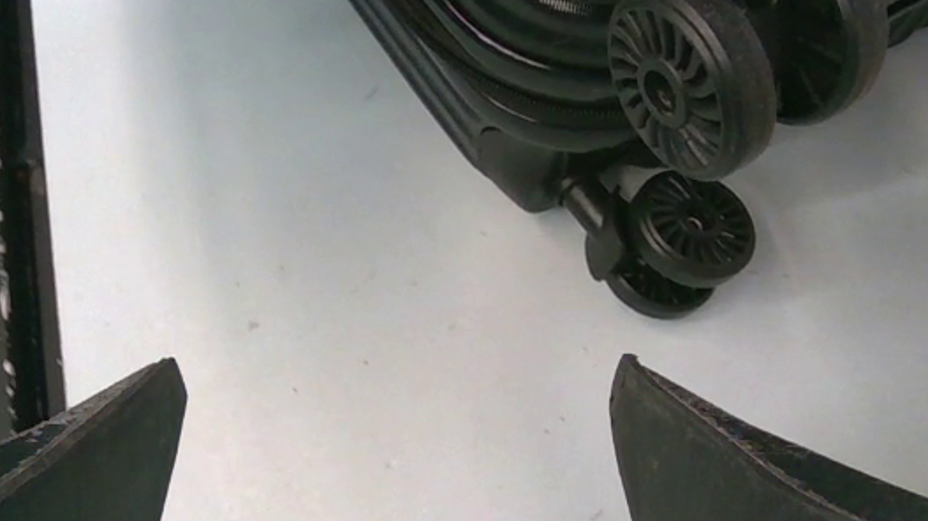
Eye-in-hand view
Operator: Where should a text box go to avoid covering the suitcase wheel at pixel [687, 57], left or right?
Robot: Left
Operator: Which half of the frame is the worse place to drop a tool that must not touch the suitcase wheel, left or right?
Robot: Right
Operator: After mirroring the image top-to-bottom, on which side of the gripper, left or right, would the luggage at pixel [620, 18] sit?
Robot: Right
